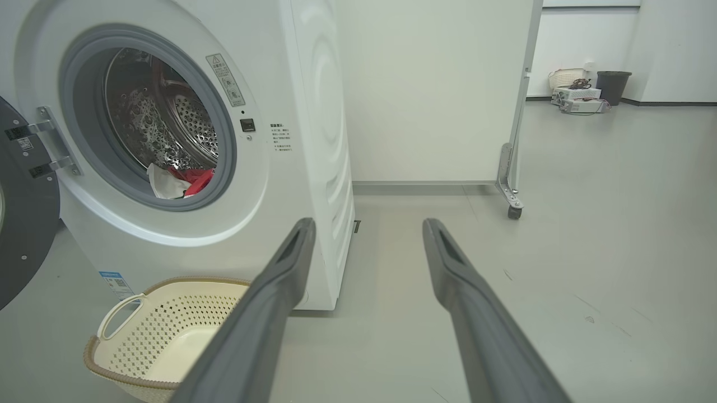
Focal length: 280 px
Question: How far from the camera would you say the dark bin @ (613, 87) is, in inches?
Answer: About 87.3in.

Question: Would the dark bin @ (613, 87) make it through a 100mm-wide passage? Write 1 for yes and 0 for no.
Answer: 0

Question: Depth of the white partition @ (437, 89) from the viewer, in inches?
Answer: About 36.4in.

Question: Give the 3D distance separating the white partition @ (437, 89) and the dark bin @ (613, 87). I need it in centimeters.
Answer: About 237.5cm.

